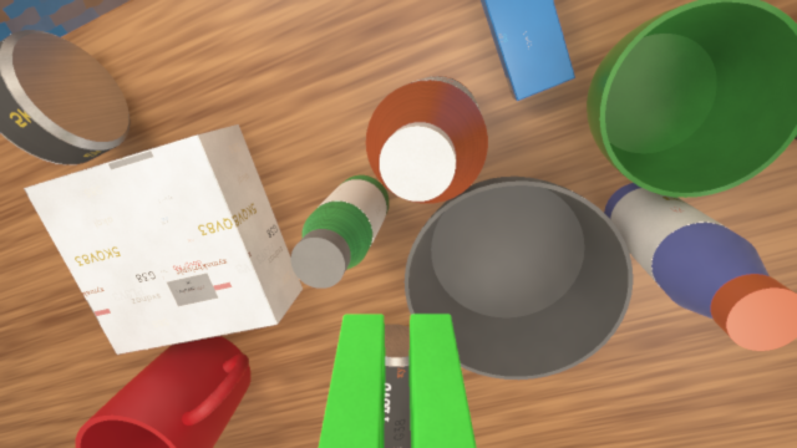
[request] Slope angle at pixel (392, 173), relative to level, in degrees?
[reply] 0
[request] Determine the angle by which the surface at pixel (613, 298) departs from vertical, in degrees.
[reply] 8
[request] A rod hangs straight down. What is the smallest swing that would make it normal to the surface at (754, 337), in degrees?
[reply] 0
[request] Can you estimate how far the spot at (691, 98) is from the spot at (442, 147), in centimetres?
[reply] 21
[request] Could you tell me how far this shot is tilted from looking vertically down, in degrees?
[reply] 21
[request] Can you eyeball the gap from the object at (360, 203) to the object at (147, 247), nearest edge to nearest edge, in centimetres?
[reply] 5
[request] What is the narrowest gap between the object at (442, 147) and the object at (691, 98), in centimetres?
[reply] 6
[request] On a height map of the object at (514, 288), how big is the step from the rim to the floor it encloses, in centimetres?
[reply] 6
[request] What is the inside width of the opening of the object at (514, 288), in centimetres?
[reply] 14
